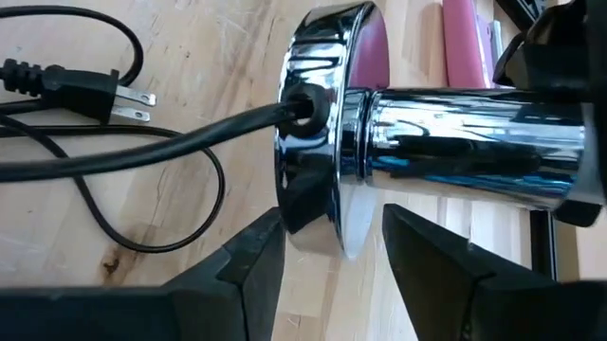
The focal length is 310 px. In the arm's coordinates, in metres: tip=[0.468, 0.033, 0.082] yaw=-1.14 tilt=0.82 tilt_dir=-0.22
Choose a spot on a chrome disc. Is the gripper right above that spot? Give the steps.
Chrome disc: at (334, 227)
Spot straight below the gripper: (331, 223)
Error right in the picture ~ -0.008 m
Error up in the picture ~ -0.003 m
Picture right, in the arm's axes = (cos(yaw), sin(yaw)) = (cos(-1.14), sin(-1.14)) = (0.418, -0.909)
Picture up, in the arm's axes = (-sin(yaw), cos(yaw)) = (0.909, 0.418)
Move = error right * picture right + error up * picture up = -0.008 * (0.418, -0.909) + (-0.003) * (0.909, 0.418) = (-0.006, 0.006) m
Target = tip + move = (0.468, 0.033) + (-0.006, 0.006) = (0.462, 0.039) m
Distance to move = sqrt((-0.006)**2 + 0.006**2) = 0.008 m
Lined up (within 0.02 m)? 0.008 < 0.02, so yes
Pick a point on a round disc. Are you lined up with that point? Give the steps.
Round disc: at (320, 137)
Spot straight below the gripper: (331, 223)
Error right in the picture ~ -0.020 m
Error up in the picture ~ 0.020 m
Picture right, in the arm's axes = (cos(yaw), sin(yaw)) = (cos(-1.14), sin(-1.14)) = (0.418, -0.909)
Picture up, in the arm's axes = (-sin(yaw), cos(yaw)) = (0.909, 0.418)
Move = error right * picture right + error up * picture up = -0.020 * (0.418, -0.909) + 0.020 * (0.909, 0.418) = (0.010, 0.027) m
Target = tip + move = (0.468, 0.033) + (0.010, 0.027) = (0.478, 0.060) m
Distance to move = sqrt(0.010**2 + 0.027**2) = 0.029 m
Lined up (within 0.02 m)? 0.029 >= 0.02, so no
